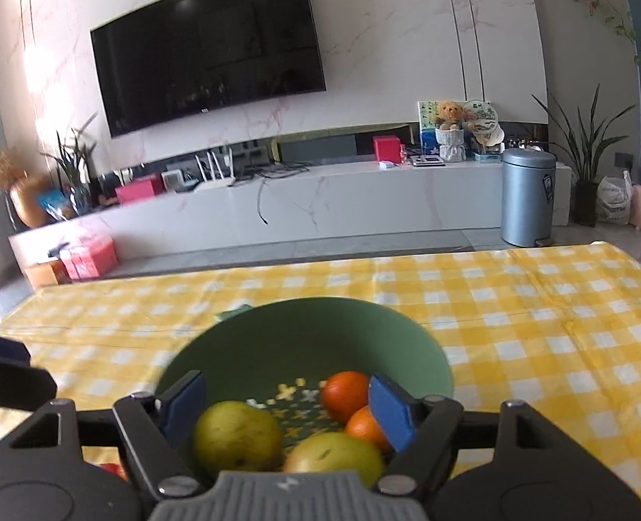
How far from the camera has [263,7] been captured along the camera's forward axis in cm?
147.3

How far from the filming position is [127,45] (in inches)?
61.46

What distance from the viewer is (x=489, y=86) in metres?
1.633

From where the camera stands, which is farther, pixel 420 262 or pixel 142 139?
pixel 142 139

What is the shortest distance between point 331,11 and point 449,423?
6.352 feet

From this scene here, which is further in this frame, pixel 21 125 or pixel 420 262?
pixel 21 125

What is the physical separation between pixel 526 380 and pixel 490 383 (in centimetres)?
3.7

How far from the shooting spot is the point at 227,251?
1.785 metres

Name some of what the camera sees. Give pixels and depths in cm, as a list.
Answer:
- green pear (236, 435): 20.9 cm
- yellow-red apple (334, 453): 18.7 cm
- green colander bowl (294, 334): 31.2 cm
- white TV bench (294, 205): 172.3 cm

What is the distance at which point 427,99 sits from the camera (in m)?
1.702

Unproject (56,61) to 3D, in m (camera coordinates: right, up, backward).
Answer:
(-1.608, 1.313, -1.650)

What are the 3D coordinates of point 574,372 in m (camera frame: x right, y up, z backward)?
(0.245, -0.100, -0.283)

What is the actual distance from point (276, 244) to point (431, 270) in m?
1.349

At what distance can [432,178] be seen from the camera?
1621mm

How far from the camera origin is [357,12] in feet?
5.036

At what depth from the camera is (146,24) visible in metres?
1.515

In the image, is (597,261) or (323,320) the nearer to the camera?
(323,320)

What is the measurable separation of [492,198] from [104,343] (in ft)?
5.498
